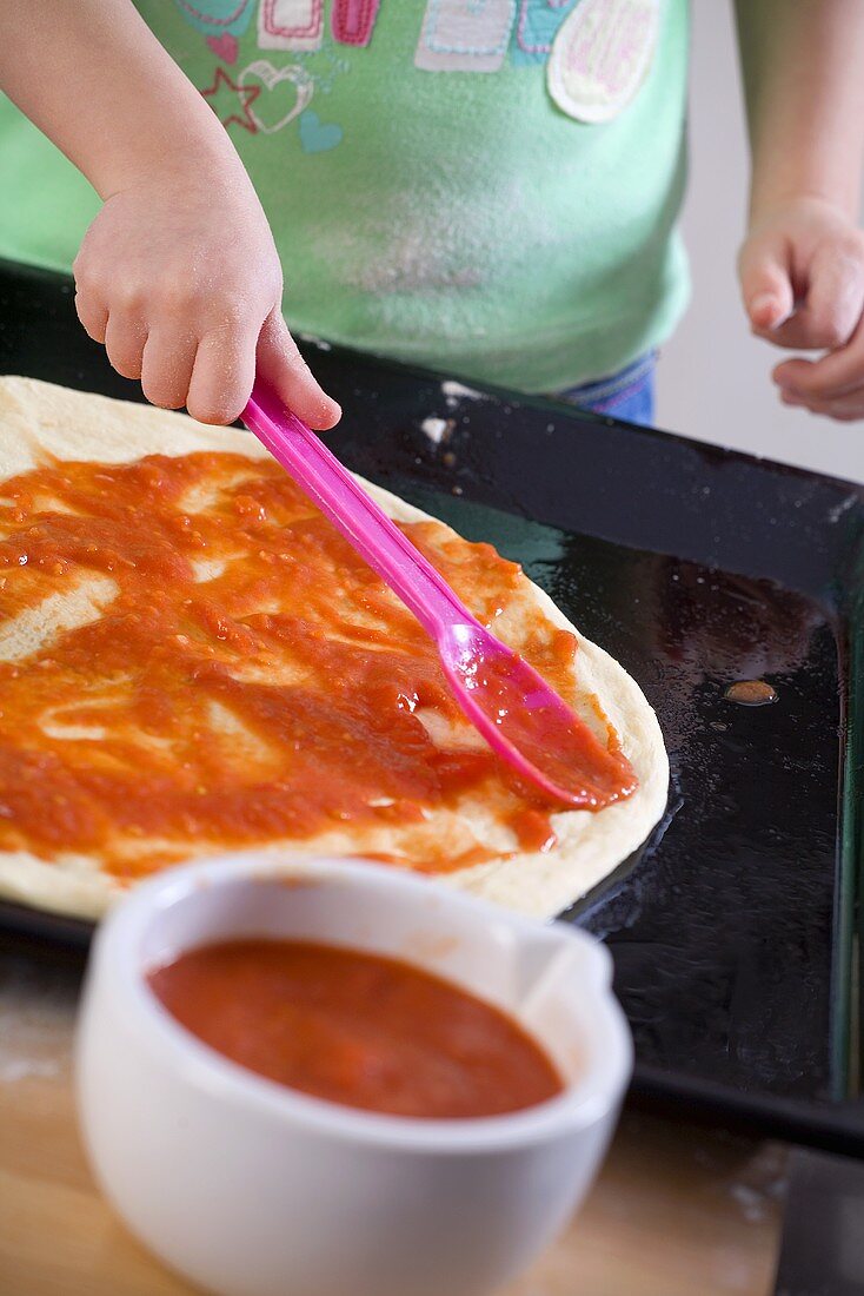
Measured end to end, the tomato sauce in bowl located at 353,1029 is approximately 3.4 in.
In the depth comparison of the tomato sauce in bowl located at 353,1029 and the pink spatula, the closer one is the tomato sauce in bowl.
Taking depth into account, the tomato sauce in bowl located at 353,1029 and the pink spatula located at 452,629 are 8.6 in apart.
